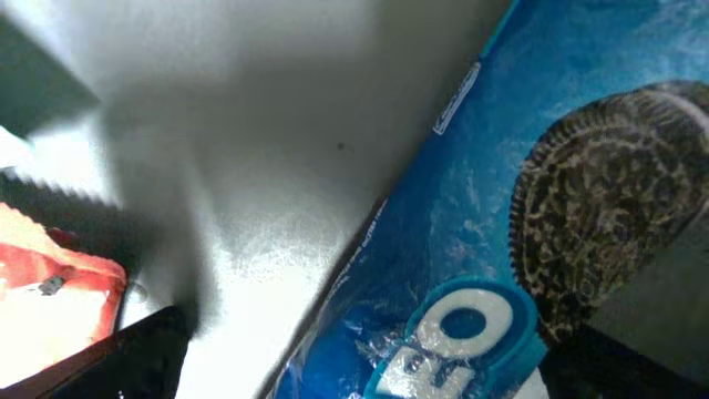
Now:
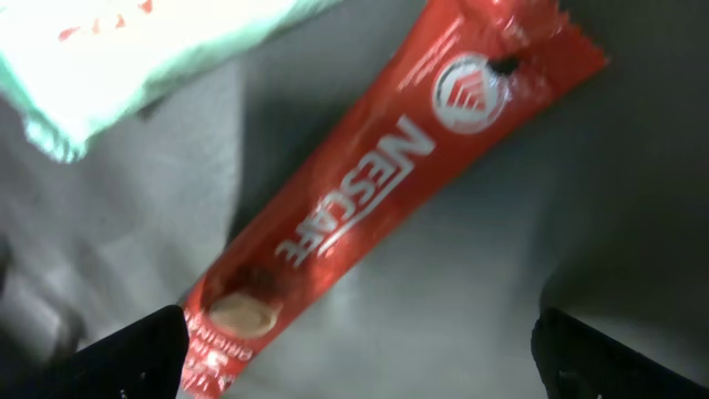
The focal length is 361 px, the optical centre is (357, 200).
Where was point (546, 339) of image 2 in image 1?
on the gripper
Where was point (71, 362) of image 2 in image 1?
on the gripper
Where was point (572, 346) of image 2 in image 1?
on the gripper
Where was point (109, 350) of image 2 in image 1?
on the gripper
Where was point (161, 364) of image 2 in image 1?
on the gripper
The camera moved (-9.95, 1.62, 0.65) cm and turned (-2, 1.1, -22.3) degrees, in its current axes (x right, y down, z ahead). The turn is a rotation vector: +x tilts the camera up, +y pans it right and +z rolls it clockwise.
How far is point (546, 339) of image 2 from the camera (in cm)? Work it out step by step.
Match in image 1: it moves with the camera, so can't triangulate
Depth by eye: about 8.9 cm
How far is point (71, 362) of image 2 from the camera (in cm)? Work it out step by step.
Match in image 1: it moves with the camera, so can't triangulate
Depth by eye: about 6.5 cm
